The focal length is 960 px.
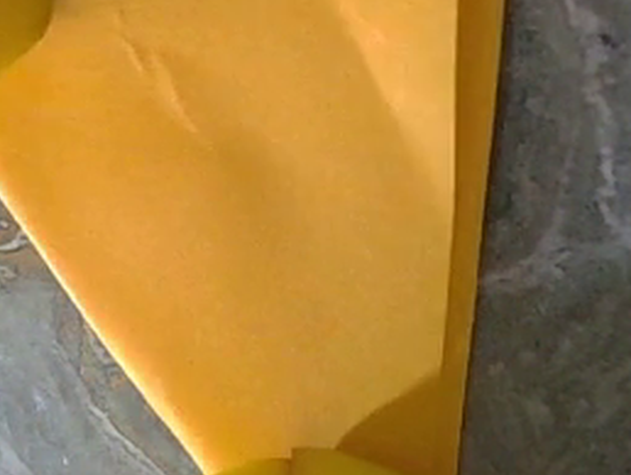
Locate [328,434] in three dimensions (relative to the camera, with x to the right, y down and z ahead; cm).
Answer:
(0.1, 1.8, 9.2)

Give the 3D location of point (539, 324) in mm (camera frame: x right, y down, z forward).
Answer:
(19, 7, 82)

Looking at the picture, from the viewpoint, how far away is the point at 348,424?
0.091 meters

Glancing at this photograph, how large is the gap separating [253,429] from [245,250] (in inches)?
0.73

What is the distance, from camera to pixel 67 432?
0.362 ft

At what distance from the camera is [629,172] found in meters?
0.075

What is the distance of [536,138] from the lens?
0.254ft

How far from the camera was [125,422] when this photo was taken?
0.106 meters

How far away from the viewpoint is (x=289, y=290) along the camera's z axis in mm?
89

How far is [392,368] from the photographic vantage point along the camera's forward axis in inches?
3.43

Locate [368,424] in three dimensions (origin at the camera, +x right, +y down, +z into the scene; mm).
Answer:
(5, 17, 90)

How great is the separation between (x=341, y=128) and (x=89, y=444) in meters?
0.051

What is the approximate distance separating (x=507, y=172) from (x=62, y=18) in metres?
0.044

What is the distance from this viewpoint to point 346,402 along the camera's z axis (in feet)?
0.295

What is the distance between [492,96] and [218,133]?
0.082 ft

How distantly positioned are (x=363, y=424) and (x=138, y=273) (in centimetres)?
2.6

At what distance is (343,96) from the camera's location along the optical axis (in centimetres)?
8.1
